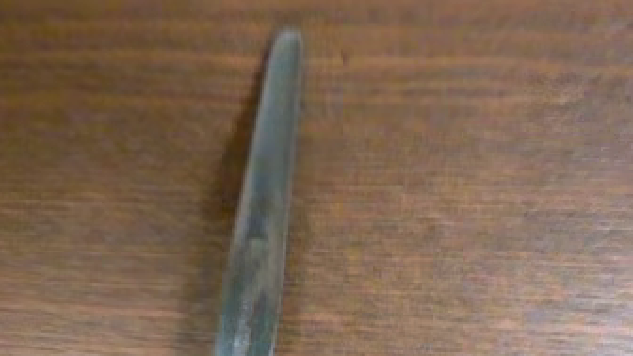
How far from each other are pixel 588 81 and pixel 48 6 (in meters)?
0.107

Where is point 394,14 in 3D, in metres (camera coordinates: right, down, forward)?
(0.014, -0.031, 0.123)

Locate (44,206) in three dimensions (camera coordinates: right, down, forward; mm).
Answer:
(-60, 6, 128)

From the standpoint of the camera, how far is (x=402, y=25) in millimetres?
123

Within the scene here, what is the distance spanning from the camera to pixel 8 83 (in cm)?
12.5

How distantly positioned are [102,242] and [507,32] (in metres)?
0.091

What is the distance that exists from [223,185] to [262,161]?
1.0 cm

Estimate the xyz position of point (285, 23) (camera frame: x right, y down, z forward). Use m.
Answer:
(-0.007, -0.030, 0.123)

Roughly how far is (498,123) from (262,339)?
6.4 cm

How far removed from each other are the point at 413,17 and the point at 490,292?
2.23 inches

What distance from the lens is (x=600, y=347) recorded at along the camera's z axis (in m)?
0.130

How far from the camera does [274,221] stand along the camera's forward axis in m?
0.125

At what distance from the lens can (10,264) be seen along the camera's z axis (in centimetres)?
12.9

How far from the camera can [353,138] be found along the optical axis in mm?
126

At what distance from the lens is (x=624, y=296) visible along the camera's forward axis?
0.423 feet

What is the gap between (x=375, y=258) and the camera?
128 mm

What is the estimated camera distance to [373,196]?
0.417ft
